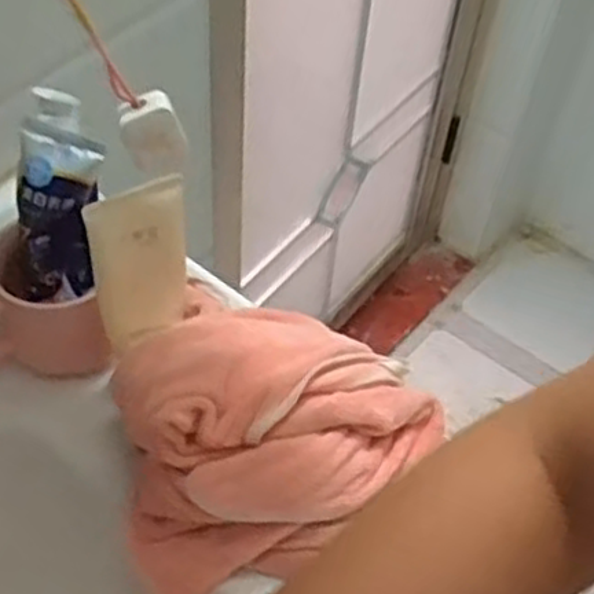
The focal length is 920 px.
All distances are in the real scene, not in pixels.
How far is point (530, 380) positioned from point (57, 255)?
1.06 meters

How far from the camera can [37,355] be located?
0.58 meters

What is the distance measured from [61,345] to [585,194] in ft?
3.84

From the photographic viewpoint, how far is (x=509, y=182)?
1564mm

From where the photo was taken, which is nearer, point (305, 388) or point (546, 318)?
point (305, 388)

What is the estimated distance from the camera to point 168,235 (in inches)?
20.87

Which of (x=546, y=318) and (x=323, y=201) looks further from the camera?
(x=546, y=318)

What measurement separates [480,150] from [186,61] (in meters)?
0.83

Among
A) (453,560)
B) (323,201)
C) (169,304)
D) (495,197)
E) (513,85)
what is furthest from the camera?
(495,197)

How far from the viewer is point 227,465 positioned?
0.49 meters

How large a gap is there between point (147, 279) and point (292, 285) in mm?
860

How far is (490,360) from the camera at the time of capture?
4.926 feet

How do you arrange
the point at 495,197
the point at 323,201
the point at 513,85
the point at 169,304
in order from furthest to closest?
1. the point at 495,197
2. the point at 513,85
3. the point at 323,201
4. the point at 169,304

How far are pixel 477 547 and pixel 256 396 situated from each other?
194mm

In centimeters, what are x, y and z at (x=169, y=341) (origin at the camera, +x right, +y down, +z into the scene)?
(-7.1, 2.5, 51.1)

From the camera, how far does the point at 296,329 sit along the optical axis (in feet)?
1.77

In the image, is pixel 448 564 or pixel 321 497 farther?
pixel 321 497

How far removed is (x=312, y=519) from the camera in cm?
50.2

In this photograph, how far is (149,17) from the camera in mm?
739

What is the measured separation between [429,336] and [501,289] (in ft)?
0.51

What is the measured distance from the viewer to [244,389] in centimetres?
49.6

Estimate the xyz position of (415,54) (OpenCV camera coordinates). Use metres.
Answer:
(0.160, -0.328, 1.315)

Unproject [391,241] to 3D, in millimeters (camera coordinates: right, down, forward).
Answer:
(155, -90, 1562)
